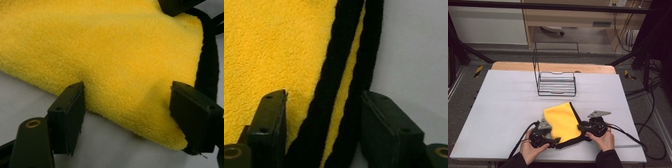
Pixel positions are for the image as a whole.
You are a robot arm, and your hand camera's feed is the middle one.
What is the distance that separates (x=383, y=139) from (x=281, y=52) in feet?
0.20

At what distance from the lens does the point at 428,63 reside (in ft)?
0.43

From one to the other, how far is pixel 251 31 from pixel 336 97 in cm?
5.4

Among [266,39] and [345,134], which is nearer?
[345,134]

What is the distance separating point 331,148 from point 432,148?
3.6 centimetres

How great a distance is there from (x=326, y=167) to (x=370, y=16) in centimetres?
8.0

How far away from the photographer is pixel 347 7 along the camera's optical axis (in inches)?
4.96

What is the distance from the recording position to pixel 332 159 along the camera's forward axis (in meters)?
0.09

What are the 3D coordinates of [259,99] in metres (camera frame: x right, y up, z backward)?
(-0.032, -0.006, -0.101)

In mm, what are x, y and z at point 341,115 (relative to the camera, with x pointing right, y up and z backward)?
(2, -12, -98)

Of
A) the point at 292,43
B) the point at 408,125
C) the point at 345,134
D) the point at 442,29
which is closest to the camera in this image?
the point at 408,125

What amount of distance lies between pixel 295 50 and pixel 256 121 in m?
0.05

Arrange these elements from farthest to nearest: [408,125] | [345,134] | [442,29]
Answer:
1. [442,29]
2. [345,134]
3. [408,125]

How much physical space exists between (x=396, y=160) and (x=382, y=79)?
60 mm

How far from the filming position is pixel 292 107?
10.0cm

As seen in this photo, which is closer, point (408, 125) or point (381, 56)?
point (408, 125)

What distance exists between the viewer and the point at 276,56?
112 mm

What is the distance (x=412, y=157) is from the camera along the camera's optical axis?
71mm

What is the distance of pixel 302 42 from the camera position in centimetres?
11.6

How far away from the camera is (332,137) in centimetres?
9.4

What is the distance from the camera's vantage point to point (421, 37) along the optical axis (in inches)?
5.48

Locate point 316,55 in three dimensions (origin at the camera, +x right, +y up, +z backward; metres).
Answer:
(-0.009, 0.013, -0.112)
